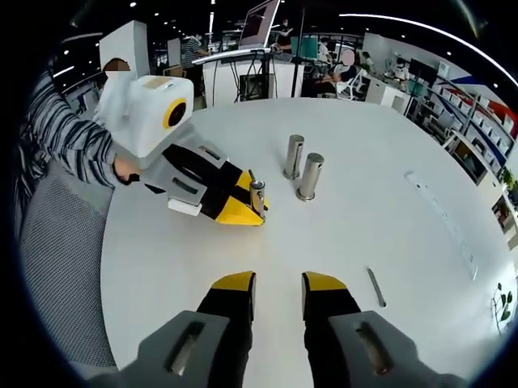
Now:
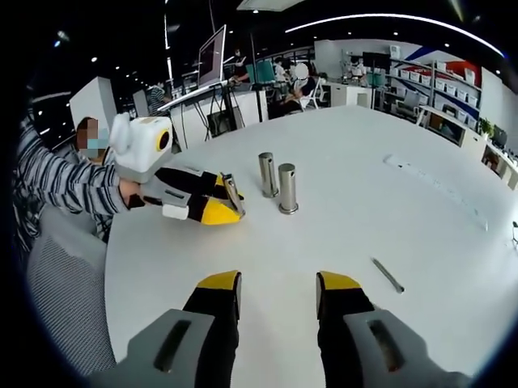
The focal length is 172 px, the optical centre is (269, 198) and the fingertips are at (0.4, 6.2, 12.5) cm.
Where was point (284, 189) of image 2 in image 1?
[307, 177]
